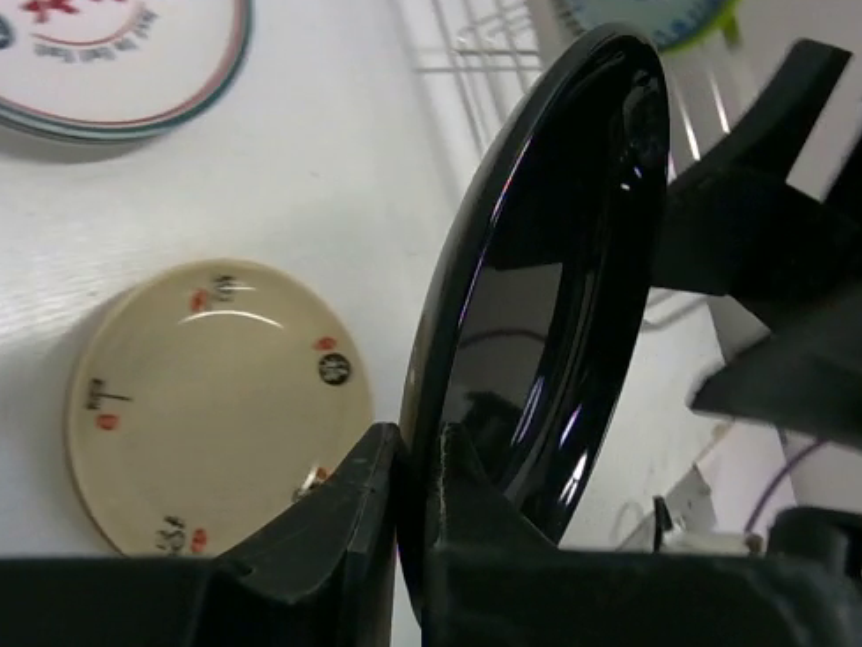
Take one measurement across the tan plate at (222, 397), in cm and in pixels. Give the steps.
True size: about 14.0 cm
Edges: (85, 501), (323, 306)
Size in pixels = sqrt((323 - 85)^2 + (501 - 306)^2) = 308 px
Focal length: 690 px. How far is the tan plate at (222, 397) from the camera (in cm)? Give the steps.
Distance = focal length * true size / size in pixels = 690 * 14.0 / 308 = 31.4 cm
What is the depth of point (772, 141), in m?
0.23
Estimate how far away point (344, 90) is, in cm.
40.5
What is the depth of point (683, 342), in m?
0.67
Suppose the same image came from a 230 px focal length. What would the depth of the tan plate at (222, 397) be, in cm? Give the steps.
Distance = focal length * true size / size in pixels = 230 * 14.0 / 308 = 10.5 cm
